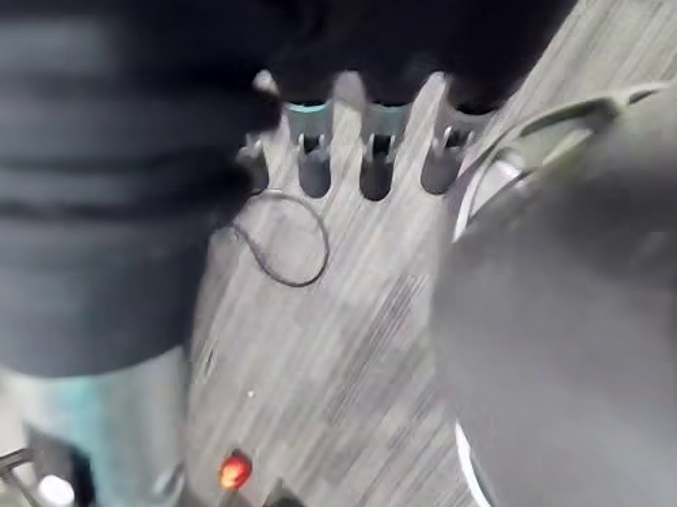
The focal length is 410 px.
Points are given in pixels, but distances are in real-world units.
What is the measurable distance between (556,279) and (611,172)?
38 millimetres

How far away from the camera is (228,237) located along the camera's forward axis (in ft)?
2.479

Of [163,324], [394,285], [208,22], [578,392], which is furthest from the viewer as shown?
[394,285]

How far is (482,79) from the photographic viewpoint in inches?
3.40

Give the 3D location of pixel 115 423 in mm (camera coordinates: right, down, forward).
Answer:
(-38, 29, 68)

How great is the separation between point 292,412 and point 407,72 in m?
0.723

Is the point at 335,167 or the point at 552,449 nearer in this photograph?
the point at 552,449

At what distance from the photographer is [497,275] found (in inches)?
6.69

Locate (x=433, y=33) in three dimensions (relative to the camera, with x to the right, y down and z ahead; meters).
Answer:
(0.016, -0.037, 0.071)

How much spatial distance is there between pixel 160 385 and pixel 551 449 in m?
0.111

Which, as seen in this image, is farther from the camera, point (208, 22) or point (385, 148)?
point (385, 148)

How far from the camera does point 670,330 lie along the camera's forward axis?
3.96 inches

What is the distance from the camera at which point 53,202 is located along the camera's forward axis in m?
0.049

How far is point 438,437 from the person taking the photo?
627 mm

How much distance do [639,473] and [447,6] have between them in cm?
11.0

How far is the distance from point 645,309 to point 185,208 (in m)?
0.113

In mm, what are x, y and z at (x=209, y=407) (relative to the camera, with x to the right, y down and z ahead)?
(-258, 308, 794)

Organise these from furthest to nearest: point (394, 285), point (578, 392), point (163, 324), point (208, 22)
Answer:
1. point (394, 285)
2. point (578, 392)
3. point (163, 324)
4. point (208, 22)

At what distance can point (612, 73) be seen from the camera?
20.55 inches

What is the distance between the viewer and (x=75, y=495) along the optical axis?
7.0cm

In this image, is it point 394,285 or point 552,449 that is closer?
point 552,449

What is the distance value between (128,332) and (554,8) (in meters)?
0.087

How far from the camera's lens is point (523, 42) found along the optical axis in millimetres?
76
